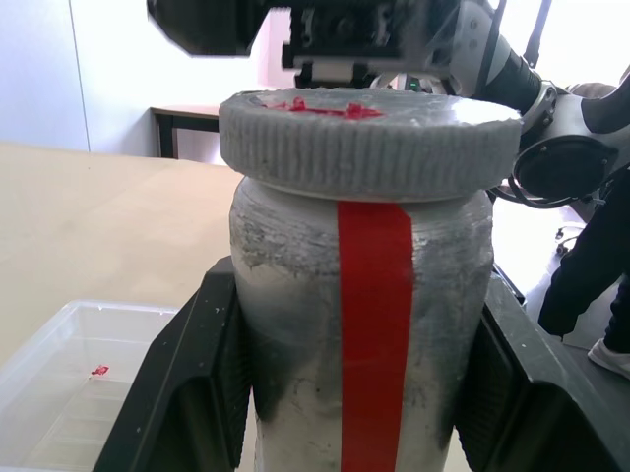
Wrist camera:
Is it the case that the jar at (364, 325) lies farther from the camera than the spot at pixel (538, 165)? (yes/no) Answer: no
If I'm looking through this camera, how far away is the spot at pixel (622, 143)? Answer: That's 28.9 centimeters.
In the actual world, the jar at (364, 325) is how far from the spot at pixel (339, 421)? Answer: It's about 1.9 centimeters.
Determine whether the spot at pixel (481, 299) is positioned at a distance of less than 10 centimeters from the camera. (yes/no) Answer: yes
